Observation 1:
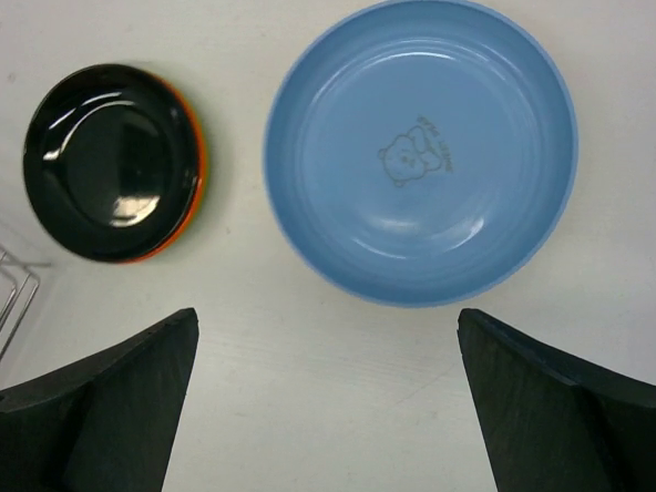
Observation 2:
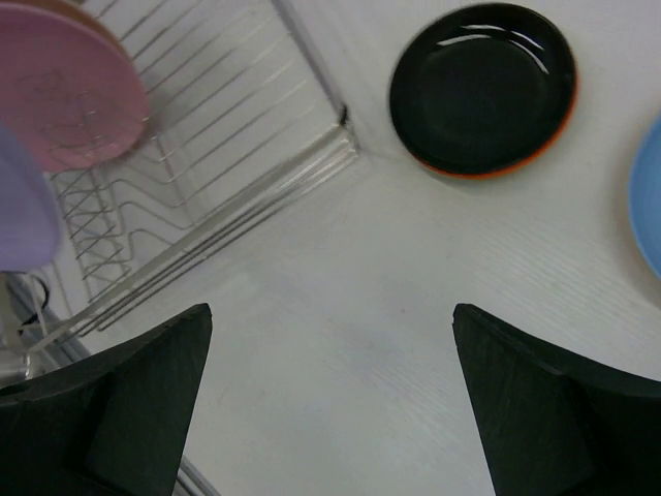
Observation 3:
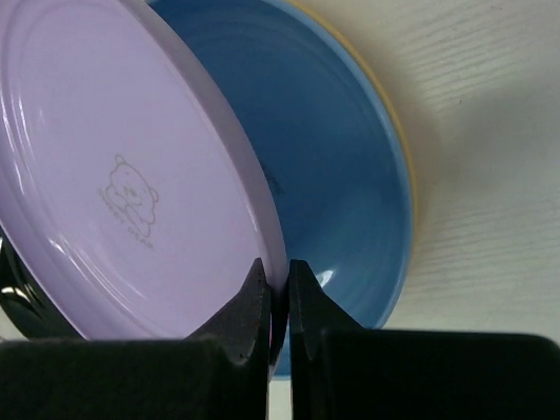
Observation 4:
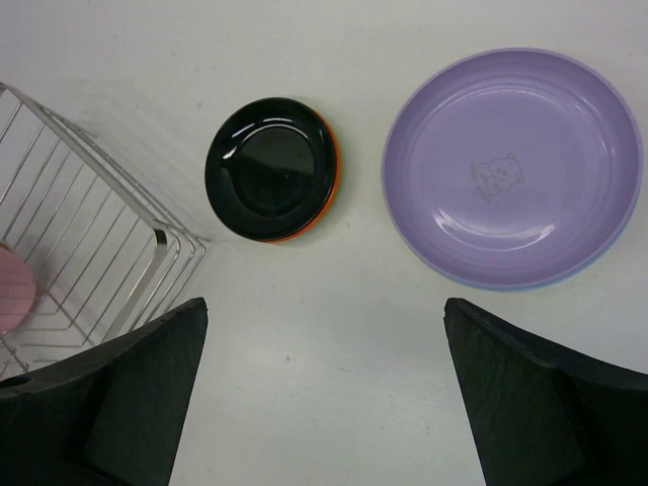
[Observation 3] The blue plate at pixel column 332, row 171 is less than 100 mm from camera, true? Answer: nope
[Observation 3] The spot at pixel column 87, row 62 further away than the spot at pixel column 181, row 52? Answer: yep
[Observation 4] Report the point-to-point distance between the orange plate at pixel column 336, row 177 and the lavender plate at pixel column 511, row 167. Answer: 159 mm
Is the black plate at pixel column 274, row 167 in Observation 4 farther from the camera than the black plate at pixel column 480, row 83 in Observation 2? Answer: yep
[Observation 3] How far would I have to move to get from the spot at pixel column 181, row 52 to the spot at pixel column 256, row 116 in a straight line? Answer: 97 mm
